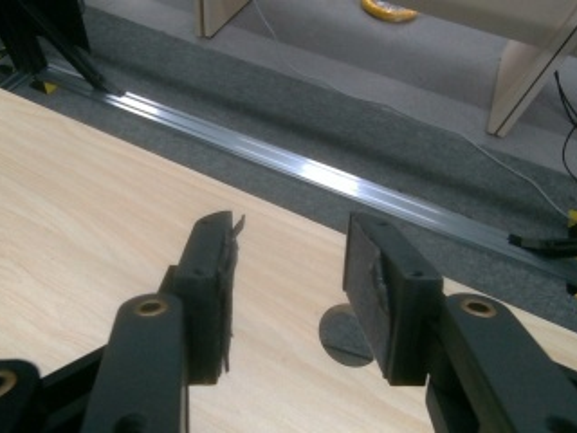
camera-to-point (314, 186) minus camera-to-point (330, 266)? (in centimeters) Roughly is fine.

The gap is 86 cm.

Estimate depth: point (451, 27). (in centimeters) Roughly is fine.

I'd say 184 cm.

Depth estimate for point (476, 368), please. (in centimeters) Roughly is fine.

Somewhere near 6 cm.

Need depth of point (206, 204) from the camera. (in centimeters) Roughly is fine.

That's 36 cm.

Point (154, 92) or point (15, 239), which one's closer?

Point (15, 239) is closer.

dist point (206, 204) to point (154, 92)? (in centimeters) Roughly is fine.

Roughly 116 cm.

